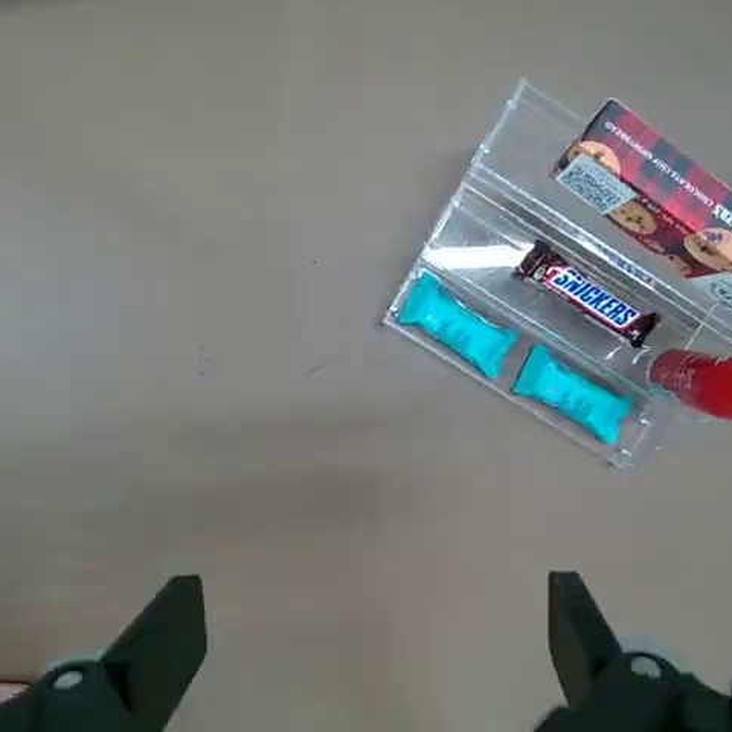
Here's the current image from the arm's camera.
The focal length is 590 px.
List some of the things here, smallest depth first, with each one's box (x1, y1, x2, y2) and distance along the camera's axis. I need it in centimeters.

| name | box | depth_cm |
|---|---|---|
| snickers candy bar | [514, 239, 660, 348] | 54.6 |
| turquoise wrapped snack | [398, 271, 518, 378] | 60.5 |
| turquoise wrapped snack | [512, 345, 631, 444] | 61.5 |

